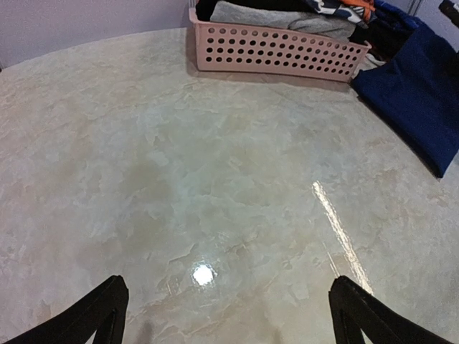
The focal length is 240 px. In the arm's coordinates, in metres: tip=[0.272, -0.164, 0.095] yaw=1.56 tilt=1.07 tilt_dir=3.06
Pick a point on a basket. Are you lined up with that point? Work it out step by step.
Basket: at (226, 46)
Spot straight below the gripper: (212, 308)
Gap right in the picture ≈ 0.004 m
Gap up in the picture ≈ 0.308 m
Picture right, in the arm's axes = (cos(yaw), sin(yaw)) = (cos(1.56), sin(1.56)) = (0.011, 1.000)
Picture up, in the arm's axes = (-sin(yaw), cos(yaw)) = (-1.000, 0.011)
Move = gap right · picture right + gap up · picture up = 0.004 · (0.011, 1.000) + 0.308 · (-1.000, 0.011) = (-0.308, 0.007) m
Goal = tip + move = (0.272, -0.164) + (-0.308, 0.007) = (-0.036, -0.157) m
Length of the move = √((-0.308)² + 0.007²) = 0.308 m
Lined up (within 0.02 m)? 0.308 ≥ 0.02, so no
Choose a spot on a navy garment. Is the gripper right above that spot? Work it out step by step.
Navy garment: at (412, 92)
Spot straight below the gripper: (212, 308)
Gap right in the picture ≈ 0.331 m
Gap up in the picture ≈ 0.292 m
Picture right, in the arm's axes = (cos(yaw), sin(yaw)) = (cos(1.56), sin(1.56)) = (0.011, 1.000)
Picture up, in the arm's axes = (-sin(yaw), cos(yaw)) = (-1.000, 0.011)
Move = gap right · picture right + gap up · picture up = 0.331 · (0.011, 1.000) + 0.292 · (-1.000, 0.011) = (-0.288, 0.334) m
Goal = tip + move = (0.272, -0.164) + (-0.288, 0.334) = (-0.016, 0.170) m
Length of the move = √((-0.288)² + 0.334²) = 0.441 m
Lined up (within 0.02 m)? 0.441 ≥ 0.02, so no
